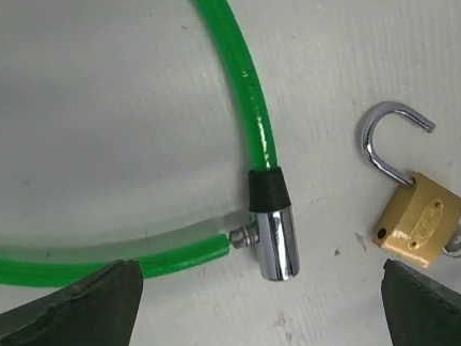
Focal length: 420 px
If the brass padlock were dragged vertically to the bottom of the photo, would the bottom-right quarter contain it? yes
If x were measured rightward from the left edge, which of the brass padlock and the image centre would have the higher x, the centre or the object? the object
